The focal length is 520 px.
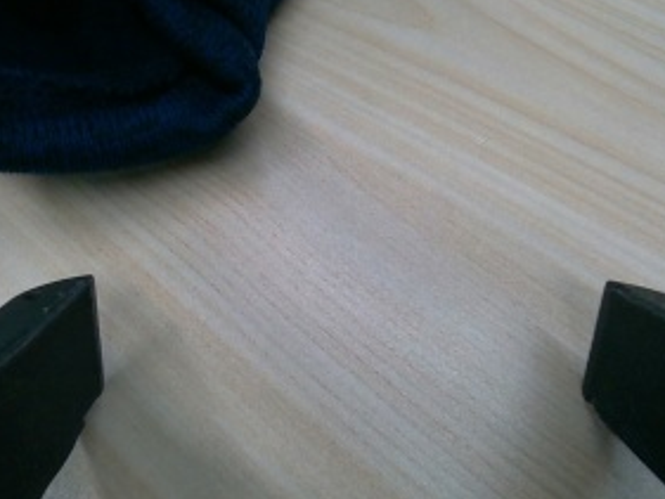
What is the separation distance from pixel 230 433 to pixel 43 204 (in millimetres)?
68

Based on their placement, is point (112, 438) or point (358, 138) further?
point (358, 138)

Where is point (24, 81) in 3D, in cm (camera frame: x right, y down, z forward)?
(-6.6, -3.6, 10.6)

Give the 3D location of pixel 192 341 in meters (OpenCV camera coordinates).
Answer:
(-0.028, 0.019, 0.102)

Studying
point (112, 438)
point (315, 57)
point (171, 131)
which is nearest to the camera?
point (112, 438)

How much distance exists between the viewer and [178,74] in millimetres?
119

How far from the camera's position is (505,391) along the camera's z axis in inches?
4.04

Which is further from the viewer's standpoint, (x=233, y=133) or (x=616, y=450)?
(x=233, y=133)

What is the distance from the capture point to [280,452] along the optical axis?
0.094m

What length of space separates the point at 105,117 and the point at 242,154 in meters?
0.032

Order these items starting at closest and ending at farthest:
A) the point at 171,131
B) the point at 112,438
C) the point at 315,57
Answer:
the point at 112,438 < the point at 171,131 < the point at 315,57

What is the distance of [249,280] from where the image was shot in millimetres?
109

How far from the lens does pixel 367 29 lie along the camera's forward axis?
0.147 metres

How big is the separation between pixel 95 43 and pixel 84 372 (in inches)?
3.26

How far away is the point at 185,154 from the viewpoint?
0.404ft

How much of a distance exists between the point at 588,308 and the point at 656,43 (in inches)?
3.45

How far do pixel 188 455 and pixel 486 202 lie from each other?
8.5cm

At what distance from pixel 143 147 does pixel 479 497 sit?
0.098 m

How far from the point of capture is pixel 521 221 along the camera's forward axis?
12.1 centimetres

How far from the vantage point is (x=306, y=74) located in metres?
0.138

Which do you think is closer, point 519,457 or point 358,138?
point 519,457

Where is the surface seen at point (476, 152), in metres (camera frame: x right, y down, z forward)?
(0.035, -0.024, 0.129)

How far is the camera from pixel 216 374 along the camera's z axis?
10.0 cm
